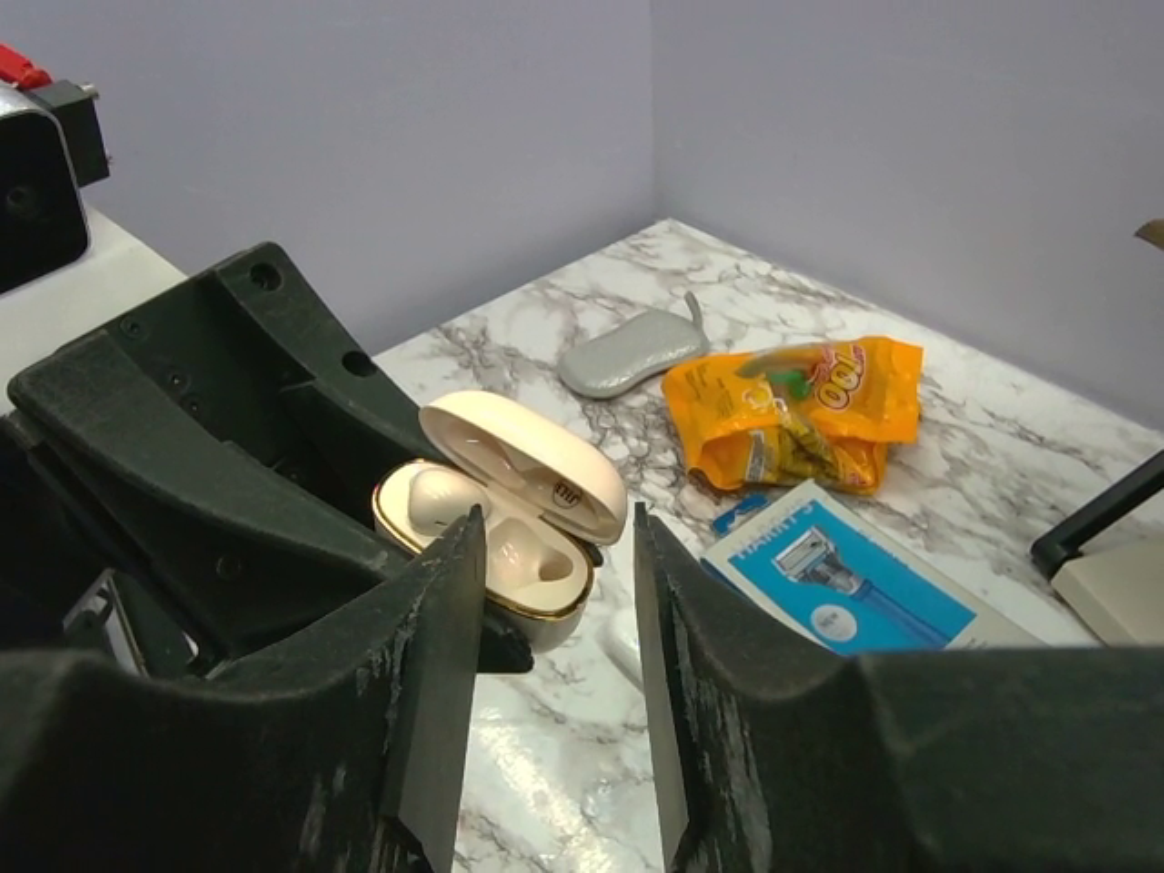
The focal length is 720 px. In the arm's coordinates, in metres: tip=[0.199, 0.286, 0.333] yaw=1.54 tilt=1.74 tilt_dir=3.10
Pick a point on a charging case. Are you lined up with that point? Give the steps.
Charging case: at (551, 486)
Going straight down, the gripper lands at: (561, 560)
Error right in the picture ≈ -0.001 m
Error up in the picture ≈ 0.011 m
Picture right, in the arm's axes = (cos(yaw), sin(yaw)) = (cos(1.54), sin(1.54)) = (0.031, 1.000)
Picture up, in the arm's axes = (-sin(yaw), cos(yaw)) = (-1.000, 0.031)
Move = error right · picture right + error up · picture up = -0.001 · (0.031, 1.000) + 0.011 · (-1.000, 0.031) = (-0.011, -0.001) m
Goal = tip + move = (0.199, 0.286) + (-0.011, -0.001) = (0.188, 0.285) m
Length of the move = √((-0.011)² + (-0.001)²) = 0.011 m
Lined up (within 0.02 m)? 0.011 < 0.02, so yes
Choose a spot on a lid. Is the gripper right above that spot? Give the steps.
Lid: at (499, 441)
Going straight down, the gripper lands at: (561, 560)
Error right in the picture ≈ -0.011 m
Error up in the picture ≈ 0.014 m
Picture right, in the arm's axes = (cos(yaw), sin(yaw)) = (cos(1.54), sin(1.54)) = (0.031, 1.000)
Picture up, in the arm's axes = (-sin(yaw), cos(yaw)) = (-1.000, 0.031)
Move = error right · picture right + error up · picture up = -0.011 · (0.031, 1.000) + 0.014 · (-1.000, 0.031) = (-0.014, -0.011) m
Goal = tip + move = (0.199, 0.286) + (-0.014, -0.011) = (0.185, 0.275) m
Length of the move = √((-0.014)² + (-0.011)²) = 0.018 m
Lined up (within 0.02 m)? 0.018 < 0.02, so yes
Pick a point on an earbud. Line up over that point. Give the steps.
Earbud: at (442, 495)
Going straight down, the gripper lands at: (561, 560)
Error right in the picture ≈ -0.024 m
Error up in the picture ≈ 0.007 m
Picture right, in the arm's axes = (cos(yaw), sin(yaw)) = (cos(1.54), sin(1.54)) = (0.031, 1.000)
Picture up, in the arm's axes = (-sin(yaw), cos(yaw)) = (-1.000, 0.031)
Move = error right · picture right + error up · picture up = -0.024 · (0.031, 1.000) + 0.007 · (-1.000, 0.031) = (-0.008, -0.024) m
Goal = tip + move = (0.199, 0.286) + (-0.008, -0.024) = (0.191, 0.262) m
Length of the move = √((-0.008)² + (-0.024)²) = 0.025 m
Lined up before moving (within 0.02 m)? 0.025 ≥ 0.02, so no
